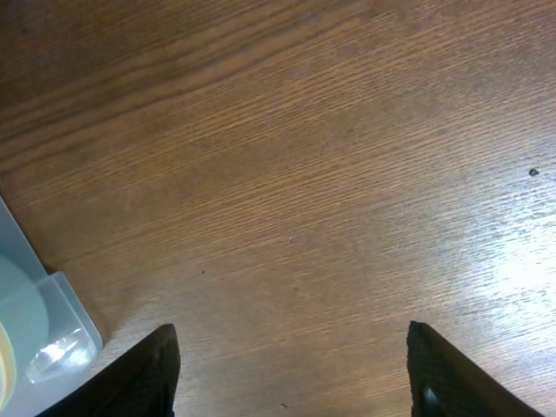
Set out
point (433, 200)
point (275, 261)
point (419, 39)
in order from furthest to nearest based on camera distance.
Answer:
point (275, 261) > point (433, 200) > point (419, 39)

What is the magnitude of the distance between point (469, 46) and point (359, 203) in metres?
0.105

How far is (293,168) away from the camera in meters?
0.230

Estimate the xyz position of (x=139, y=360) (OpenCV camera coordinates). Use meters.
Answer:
(-0.027, 0.030, 0.074)

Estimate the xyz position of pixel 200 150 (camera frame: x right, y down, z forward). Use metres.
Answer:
(-0.047, -0.036, 0.233)

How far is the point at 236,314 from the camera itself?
264 mm

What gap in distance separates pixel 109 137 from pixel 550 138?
0.263 metres

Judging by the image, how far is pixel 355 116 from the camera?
217mm

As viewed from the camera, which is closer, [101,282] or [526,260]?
[526,260]

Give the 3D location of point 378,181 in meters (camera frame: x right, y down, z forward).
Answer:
(0.061, -0.017, 0.227)

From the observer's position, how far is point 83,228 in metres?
0.258

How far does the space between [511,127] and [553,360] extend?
0.163 metres

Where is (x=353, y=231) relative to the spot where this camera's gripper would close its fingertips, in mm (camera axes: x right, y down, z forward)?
(46, -20, 143)

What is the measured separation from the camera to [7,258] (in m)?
0.262

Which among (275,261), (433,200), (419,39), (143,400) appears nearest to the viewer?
(143,400)

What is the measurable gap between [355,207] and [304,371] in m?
0.128

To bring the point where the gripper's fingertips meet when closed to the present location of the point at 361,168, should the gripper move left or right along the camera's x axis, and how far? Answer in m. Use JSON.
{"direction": "right", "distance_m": 0.049}

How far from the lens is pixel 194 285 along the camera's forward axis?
10.29 inches

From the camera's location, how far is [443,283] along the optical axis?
24.1 centimetres

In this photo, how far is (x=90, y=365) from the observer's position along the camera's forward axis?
288mm

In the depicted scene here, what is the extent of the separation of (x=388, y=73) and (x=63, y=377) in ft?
1.041

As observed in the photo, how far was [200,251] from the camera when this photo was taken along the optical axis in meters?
0.253

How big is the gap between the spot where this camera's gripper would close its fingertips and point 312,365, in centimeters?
19.4

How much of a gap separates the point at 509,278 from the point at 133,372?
0.790 feet

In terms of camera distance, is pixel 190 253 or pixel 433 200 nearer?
pixel 433 200

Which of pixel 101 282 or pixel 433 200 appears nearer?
pixel 433 200

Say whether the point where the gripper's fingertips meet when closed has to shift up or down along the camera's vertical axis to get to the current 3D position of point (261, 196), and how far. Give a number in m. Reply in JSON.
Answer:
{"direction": "up", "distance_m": 0.042}
